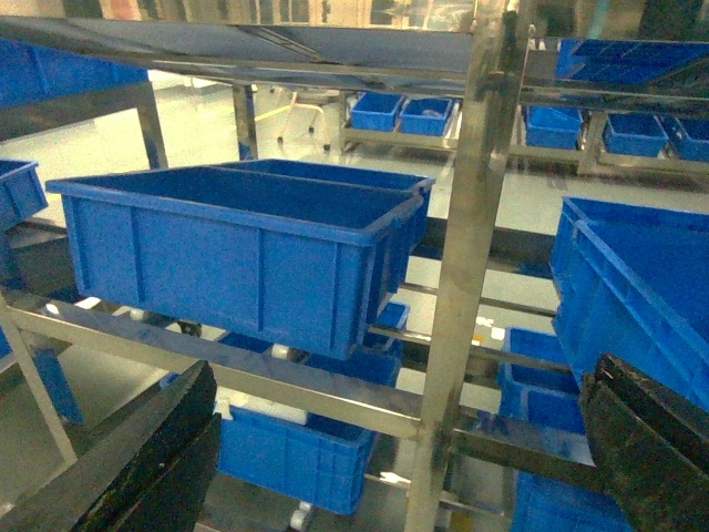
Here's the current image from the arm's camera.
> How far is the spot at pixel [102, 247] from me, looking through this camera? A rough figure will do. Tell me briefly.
The camera is separated from the spot at pixel [102, 247] by 63 centimeters.
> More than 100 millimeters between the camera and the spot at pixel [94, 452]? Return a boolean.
False
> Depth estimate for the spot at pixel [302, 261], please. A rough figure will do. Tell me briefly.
The spot at pixel [302, 261] appears at a camera distance of 53 centimeters.
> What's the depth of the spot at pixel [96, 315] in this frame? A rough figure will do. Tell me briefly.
The camera is separated from the spot at pixel [96, 315] by 64 centimeters.
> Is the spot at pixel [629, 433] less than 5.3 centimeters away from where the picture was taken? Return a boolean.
False
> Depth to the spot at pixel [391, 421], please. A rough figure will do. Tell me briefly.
In this image, the depth of the spot at pixel [391, 421] is roughly 51 centimeters.
